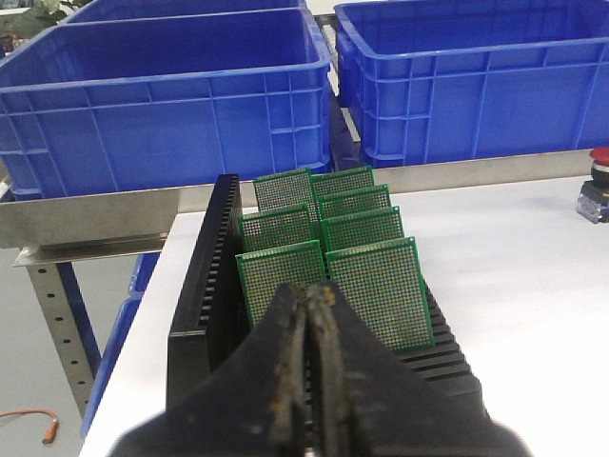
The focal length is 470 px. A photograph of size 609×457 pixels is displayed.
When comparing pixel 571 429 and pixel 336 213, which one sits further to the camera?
pixel 336 213

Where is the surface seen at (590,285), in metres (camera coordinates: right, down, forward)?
(0.254, 0.069, 0.420)

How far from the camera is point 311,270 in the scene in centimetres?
33.4

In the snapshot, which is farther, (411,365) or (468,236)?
(468,236)

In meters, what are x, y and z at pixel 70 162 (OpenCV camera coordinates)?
(-0.288, -0.055, 0.579)

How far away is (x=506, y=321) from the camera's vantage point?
0.385 meters

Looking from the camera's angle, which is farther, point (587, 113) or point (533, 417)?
point (587, 113)

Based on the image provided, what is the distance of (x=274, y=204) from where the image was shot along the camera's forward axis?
0.469 meters

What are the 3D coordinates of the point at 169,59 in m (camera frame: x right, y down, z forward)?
(-0.235, -0.256, 0.814)

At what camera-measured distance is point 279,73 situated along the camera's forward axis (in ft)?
1.761

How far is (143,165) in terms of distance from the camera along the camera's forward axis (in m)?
0.591

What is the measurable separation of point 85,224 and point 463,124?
1.665 ft

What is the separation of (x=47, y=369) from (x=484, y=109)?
1421 millimetres

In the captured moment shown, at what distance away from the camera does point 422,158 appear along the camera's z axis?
62.3 cm

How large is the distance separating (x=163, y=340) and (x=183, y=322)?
15.2 centimetres

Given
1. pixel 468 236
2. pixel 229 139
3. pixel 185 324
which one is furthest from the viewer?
pixel 229 139

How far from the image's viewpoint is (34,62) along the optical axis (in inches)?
27.00

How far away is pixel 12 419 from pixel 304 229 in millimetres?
1289

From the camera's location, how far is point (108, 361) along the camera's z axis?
0.882m

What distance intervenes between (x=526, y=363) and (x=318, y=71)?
0.366 m

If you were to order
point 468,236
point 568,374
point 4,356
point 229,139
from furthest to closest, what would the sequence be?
point 4,356
point 229,139
point 468,236
point 568,374

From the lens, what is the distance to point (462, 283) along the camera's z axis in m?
0.437

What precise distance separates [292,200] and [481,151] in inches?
11.85
